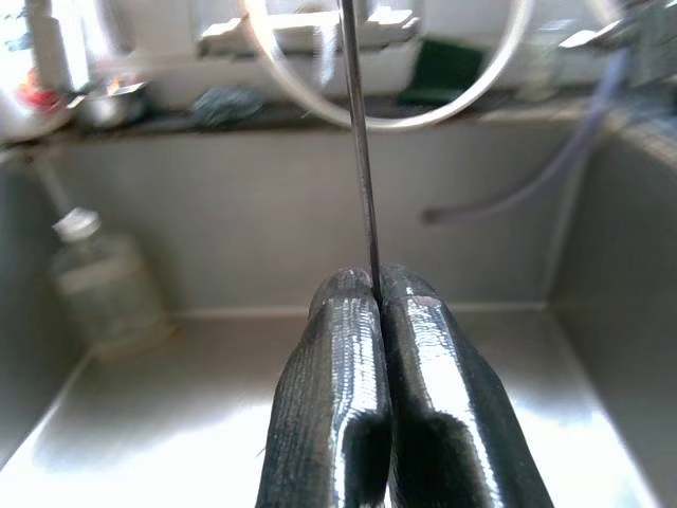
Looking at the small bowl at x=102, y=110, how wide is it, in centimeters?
Something like 3.4 centimeters.
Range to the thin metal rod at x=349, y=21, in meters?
Depth: 0.079 meters.
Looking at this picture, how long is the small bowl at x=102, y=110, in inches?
Around 2.7 inches, longest side.
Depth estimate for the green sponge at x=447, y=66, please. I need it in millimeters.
Maybe 390 millimeters.
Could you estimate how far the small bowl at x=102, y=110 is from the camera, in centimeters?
It's about 38.9 centimeters away.
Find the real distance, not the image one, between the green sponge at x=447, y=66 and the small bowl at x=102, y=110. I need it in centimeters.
32.5 centimeters or so.
